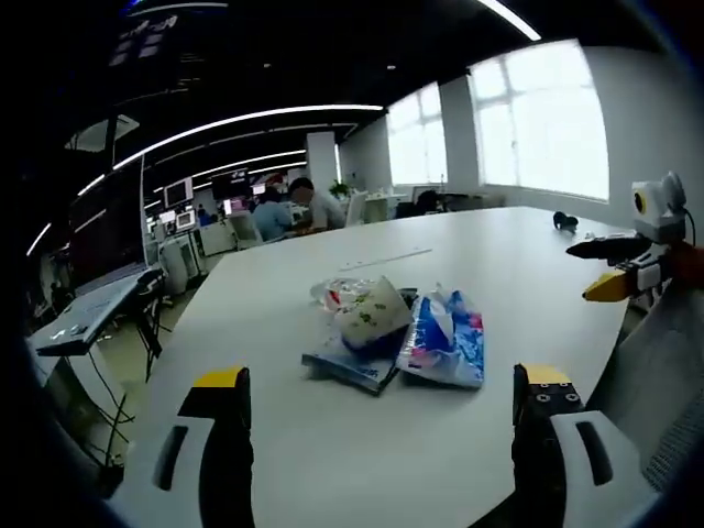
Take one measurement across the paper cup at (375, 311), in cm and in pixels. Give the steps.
Physical size: about 8.1 cm
Edges: (341, 331), (401, 297)
Size in the image = sqrt((401 - 341)^2 + (331 - 297)^2) = 69 px
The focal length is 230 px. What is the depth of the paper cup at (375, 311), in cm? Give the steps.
Distance = focal length * physical size / size in the image = 230 * 8.1 / 69 = 27.0 cm
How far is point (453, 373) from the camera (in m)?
0.216
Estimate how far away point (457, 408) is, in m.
0.199
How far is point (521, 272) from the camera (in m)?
0.484
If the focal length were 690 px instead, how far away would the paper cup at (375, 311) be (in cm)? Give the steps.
Distance = focal length * physical size / size in the image = 690 * 8.1 / 69 = 81.0 cm
